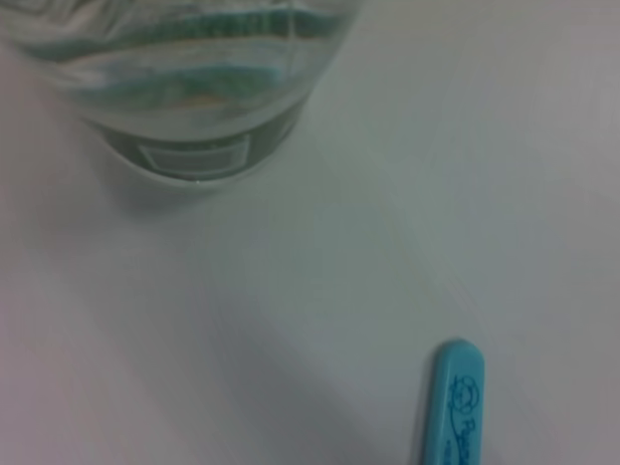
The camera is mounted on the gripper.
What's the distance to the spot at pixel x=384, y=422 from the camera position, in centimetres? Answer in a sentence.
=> The range from the camera to the spot at pixel x=384, y=422 is 18 centimetres.
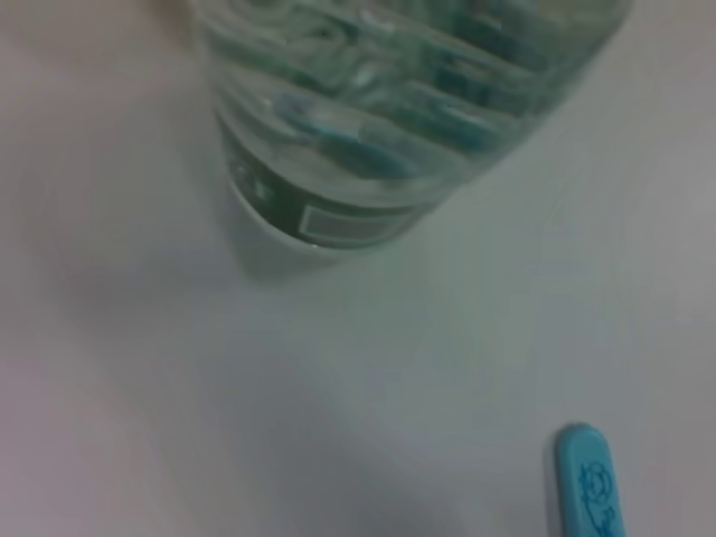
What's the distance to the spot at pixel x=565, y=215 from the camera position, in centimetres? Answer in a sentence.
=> The range from the camera to the spot at pixel x=565, y=215 is 20 centimetres.
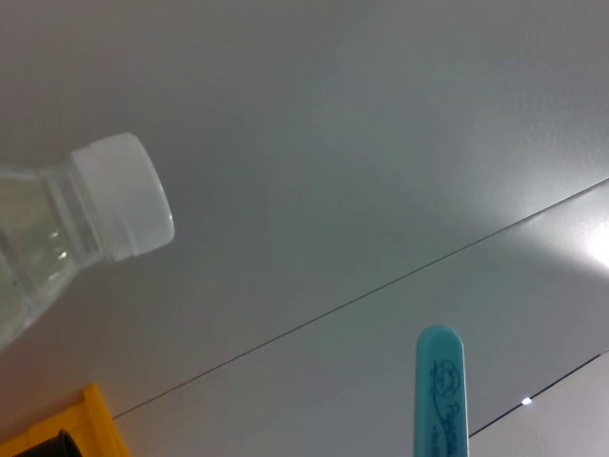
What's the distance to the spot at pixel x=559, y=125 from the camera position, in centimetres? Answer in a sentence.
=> The range from the camera to the spot at pixel x=559, y=125 is 64 centimetres.
